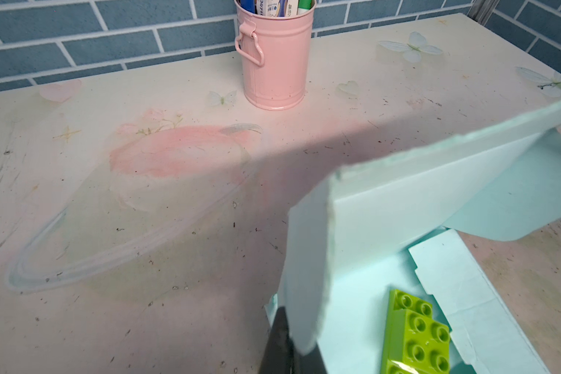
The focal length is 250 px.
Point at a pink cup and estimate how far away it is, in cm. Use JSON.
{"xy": [273, 40], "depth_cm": 28.5}
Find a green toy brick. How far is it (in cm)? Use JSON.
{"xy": [415, 350], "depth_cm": 16.7}
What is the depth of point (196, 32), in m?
0.41
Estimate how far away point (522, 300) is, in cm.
22.8
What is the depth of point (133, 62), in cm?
41.2
